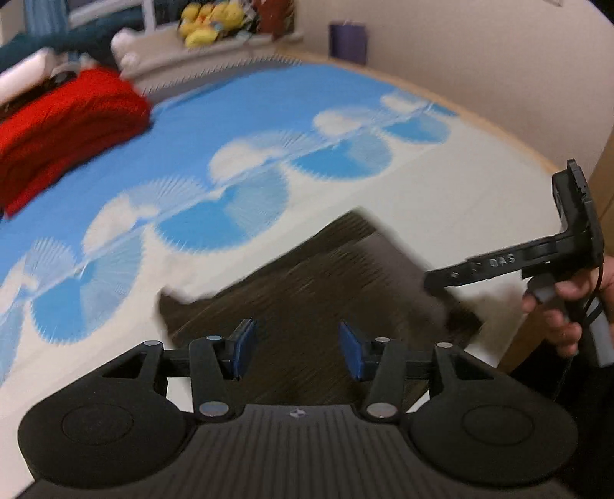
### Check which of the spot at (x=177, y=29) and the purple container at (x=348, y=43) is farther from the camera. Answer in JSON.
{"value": "spot at (x=177, y=29)"}

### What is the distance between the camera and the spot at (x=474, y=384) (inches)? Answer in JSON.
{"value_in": 2.5}

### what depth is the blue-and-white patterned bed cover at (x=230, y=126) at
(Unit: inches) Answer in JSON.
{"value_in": 27.6}

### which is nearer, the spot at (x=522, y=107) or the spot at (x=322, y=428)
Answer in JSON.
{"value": "spot at (x=322, y=428)"}

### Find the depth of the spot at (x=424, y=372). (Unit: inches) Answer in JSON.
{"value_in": 3.5}

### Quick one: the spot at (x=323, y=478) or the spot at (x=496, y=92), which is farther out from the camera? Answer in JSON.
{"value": "spot at (x=496, y=92)"}

